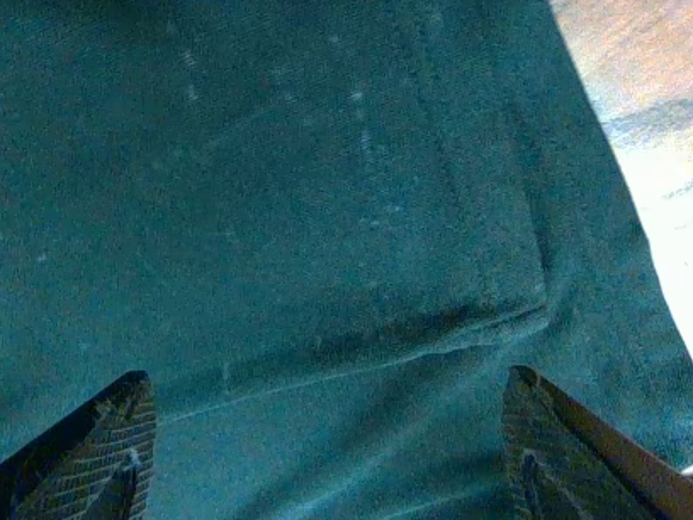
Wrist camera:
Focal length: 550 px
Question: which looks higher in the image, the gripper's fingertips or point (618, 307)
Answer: point (618, 307)

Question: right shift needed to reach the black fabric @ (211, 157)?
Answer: no

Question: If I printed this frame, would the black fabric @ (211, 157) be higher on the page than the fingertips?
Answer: yes

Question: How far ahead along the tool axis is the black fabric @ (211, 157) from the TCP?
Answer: 3.0 in

